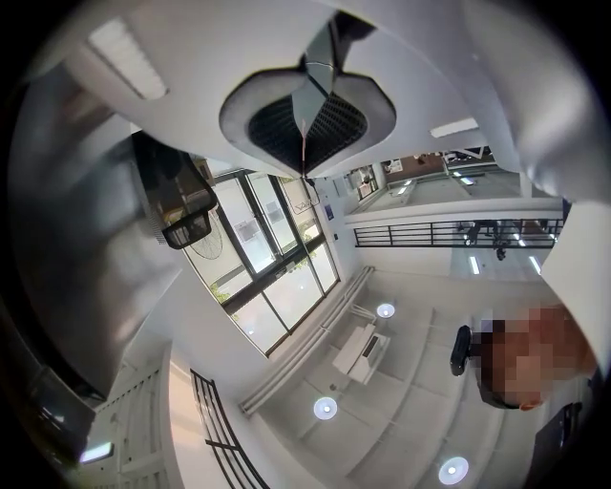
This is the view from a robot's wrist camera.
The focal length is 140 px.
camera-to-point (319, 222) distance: 450 centimeters
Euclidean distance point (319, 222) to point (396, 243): 264 centimeters
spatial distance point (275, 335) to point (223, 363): 151 centimeters
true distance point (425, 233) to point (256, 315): 515 centimeters
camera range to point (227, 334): 254 centimeters
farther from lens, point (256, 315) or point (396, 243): point (396, 243)
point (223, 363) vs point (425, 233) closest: point (223, 363)
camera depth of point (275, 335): 354 centimeters
